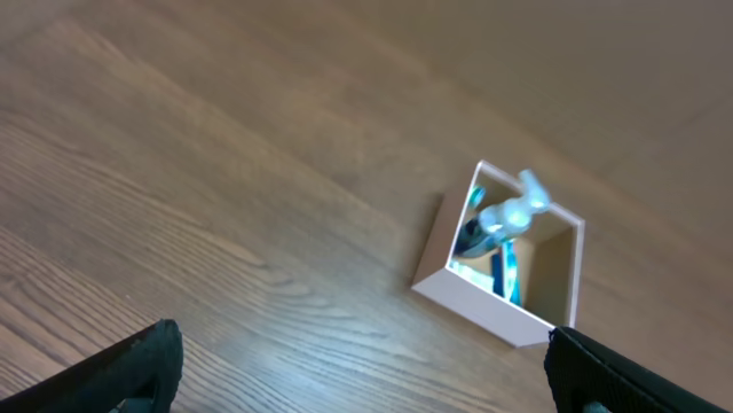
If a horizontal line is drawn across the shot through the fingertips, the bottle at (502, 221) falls above it.
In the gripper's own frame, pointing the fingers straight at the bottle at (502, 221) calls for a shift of 176 mm right and 160 mm down.
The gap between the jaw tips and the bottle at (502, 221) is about 431 mm.
